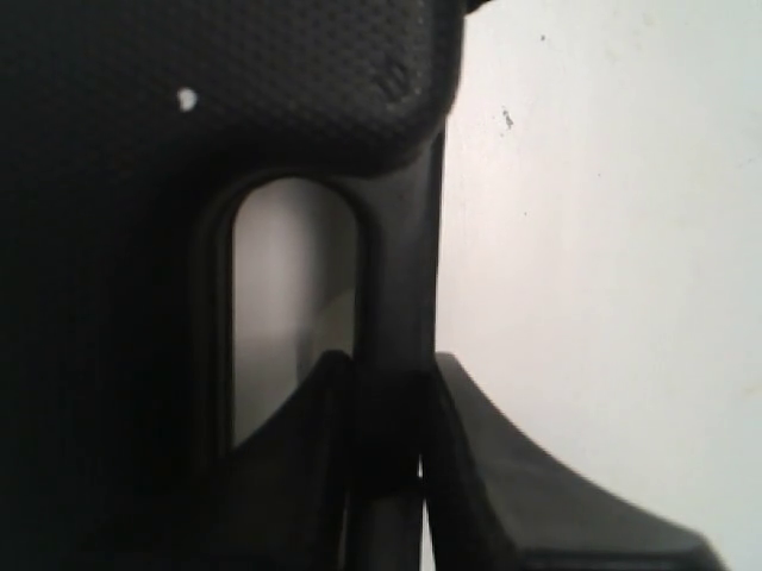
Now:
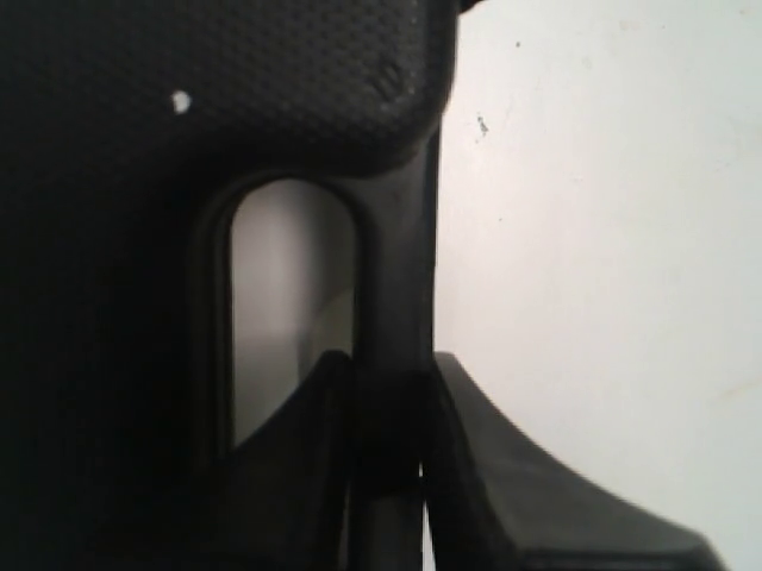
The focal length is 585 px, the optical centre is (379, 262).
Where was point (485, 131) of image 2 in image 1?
[510, 125]
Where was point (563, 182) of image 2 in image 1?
[584, 176]
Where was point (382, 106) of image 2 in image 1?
moved
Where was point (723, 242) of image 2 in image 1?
[741, 236]
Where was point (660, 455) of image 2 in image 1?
[677, 447]
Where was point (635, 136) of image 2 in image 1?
[655, 130]
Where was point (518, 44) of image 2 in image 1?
[543, 38]
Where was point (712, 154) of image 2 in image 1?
[731, 149]
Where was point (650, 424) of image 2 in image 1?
[668, 416]
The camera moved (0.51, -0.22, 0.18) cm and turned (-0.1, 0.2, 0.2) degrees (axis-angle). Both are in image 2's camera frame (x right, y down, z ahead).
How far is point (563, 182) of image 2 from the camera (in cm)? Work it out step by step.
In image 1: (584, 176)
Lens distortion: small
With the camera's turn undone = (584, 176) rotated by (0.1, -0.2, -0.2) degrees = (581, 174)
Parallax in x = 581 − 563 = 18 px
Pixels from centre = 581 − 379 = 202 px
Depth = (focal length × move right − pixels from centre × move ahead) / parallax = (585 × 0.51 − 202 × 0.18) / 18 = (298.35 − 36.36) / 18 = 261.99 / 18 = 14.6 cm
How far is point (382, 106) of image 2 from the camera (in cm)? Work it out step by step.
In image 1: it moved, so can't triangulate
Depth by eye ≈ 8.8 cm
